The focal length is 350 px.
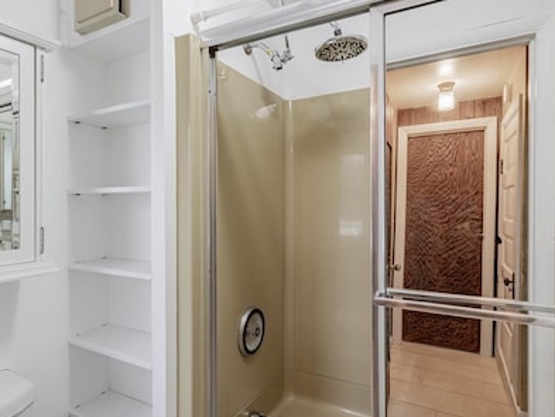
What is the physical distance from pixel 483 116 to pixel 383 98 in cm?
38

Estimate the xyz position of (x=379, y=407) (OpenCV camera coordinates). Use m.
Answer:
(0.31, 0.62, 1.14)

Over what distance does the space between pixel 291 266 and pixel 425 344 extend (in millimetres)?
813

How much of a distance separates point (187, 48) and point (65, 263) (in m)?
0.94

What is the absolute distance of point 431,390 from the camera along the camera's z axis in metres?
1.40

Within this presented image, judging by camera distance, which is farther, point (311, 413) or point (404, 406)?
point (311, 413)

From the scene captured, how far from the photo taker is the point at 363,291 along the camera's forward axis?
5.99 feet

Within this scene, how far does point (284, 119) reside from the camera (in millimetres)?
1946

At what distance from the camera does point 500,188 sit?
4.07 ft

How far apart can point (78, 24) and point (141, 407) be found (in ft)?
4.95

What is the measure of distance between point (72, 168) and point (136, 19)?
0.62m

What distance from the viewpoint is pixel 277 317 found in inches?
74.2

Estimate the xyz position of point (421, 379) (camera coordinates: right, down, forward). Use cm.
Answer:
(53, 63, 136)

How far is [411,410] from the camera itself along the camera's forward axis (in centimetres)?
134

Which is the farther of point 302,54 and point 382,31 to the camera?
point 302,54

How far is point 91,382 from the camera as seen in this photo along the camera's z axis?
4.69 feet

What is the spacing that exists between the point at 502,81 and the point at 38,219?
1.65 meters

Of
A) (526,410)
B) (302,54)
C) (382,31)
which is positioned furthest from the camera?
(302,54)

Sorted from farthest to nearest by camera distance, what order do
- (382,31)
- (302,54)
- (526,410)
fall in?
(302,54)
(526,410)
(382,31)

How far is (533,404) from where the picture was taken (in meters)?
1.25

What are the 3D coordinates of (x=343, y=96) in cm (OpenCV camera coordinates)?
(33, -57, 184)

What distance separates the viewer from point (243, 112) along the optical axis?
60.6 inches

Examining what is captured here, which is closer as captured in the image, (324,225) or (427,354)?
(427,354)
